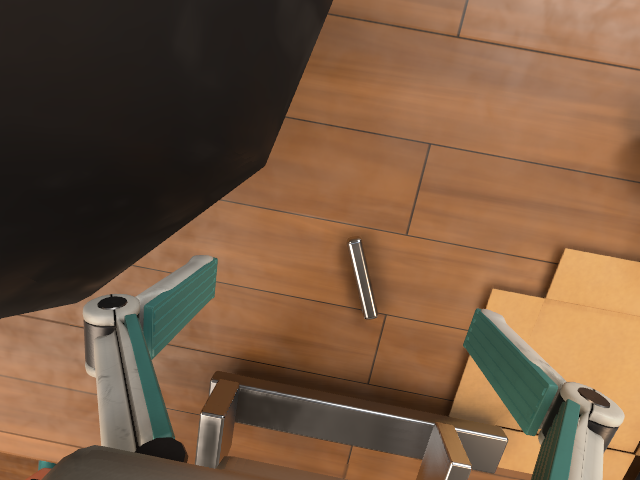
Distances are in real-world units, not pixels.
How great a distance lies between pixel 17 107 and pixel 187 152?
0.04m

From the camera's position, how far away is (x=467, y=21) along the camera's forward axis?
0.28 meters

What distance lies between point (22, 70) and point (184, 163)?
4.1cm

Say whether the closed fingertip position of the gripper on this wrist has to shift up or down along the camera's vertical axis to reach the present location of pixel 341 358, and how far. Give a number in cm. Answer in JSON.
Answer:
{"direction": "down", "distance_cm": 11.5}

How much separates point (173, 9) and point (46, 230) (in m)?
0.06

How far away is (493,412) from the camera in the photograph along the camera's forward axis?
37.3 cm

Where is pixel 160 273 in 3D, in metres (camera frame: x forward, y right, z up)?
(0.365, -0.195, -0.041)

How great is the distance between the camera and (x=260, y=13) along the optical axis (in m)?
0.08

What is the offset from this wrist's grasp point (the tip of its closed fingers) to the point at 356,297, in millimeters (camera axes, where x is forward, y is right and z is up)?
(188, 31, -34)

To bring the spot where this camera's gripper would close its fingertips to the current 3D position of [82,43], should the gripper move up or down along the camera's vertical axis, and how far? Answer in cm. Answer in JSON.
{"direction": "up", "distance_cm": 6.7}

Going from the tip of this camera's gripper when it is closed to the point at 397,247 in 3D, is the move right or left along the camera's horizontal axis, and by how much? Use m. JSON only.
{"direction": "right", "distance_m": 0.076}

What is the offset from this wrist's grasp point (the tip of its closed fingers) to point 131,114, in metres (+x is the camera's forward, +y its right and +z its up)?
(-0.107, -0.051, 0.061)

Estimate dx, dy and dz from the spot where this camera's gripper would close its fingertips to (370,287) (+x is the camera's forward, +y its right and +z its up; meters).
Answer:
(0.167, 0.044, -0.019)

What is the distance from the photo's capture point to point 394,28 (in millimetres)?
290

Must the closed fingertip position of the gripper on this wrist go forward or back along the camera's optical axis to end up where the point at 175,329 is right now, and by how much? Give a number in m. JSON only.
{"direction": "back", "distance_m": 0.038}

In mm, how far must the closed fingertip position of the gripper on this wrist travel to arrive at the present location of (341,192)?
183

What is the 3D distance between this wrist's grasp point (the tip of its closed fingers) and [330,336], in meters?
0.22

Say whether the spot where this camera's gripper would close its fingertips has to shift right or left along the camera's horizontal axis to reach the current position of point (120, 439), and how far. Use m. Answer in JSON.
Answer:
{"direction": "left", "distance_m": 0.058}

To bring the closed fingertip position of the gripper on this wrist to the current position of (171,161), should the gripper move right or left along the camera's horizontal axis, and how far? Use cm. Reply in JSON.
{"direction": "left", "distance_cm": 5.2}

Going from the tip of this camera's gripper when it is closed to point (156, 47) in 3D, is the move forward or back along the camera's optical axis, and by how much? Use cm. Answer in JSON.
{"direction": "back", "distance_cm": 10.9}
